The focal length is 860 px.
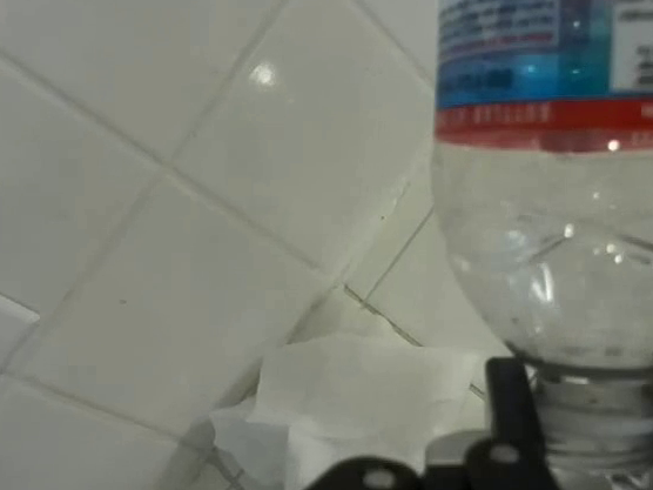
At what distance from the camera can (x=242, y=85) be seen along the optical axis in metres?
0.378

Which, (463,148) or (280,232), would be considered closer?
(463,148)

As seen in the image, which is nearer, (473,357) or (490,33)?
(490,33)

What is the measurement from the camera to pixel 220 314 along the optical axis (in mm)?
414

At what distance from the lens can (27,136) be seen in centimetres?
34.1

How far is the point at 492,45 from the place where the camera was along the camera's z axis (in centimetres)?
14.0

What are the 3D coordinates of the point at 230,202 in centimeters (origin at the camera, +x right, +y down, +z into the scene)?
(-4.1, -1.8, 39.5)

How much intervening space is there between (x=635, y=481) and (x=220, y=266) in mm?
280

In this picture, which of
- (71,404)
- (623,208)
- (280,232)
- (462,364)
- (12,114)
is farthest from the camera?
(280,232)

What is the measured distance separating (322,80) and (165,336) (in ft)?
0.446

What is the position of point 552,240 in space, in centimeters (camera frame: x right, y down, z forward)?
(3.8, -0.1, 14.1)

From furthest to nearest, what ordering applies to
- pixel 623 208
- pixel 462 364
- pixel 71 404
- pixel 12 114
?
1. pixel 71 404
2. pixel 462 364
3. pixel 12 114
4. pixel 623 208

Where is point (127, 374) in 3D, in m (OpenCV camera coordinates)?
(-0.088, 0.059, 0.399)

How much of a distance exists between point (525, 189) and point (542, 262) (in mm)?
13

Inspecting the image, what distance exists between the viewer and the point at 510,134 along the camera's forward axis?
0.140m

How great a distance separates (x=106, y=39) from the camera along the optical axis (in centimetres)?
34.3

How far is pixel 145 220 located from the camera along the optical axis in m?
0.377

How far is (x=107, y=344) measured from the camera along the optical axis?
0.389m

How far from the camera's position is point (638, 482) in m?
0.147

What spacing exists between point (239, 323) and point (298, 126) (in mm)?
99

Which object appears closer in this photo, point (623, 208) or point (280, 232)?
point (623, 208)

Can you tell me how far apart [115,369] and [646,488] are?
0.290m
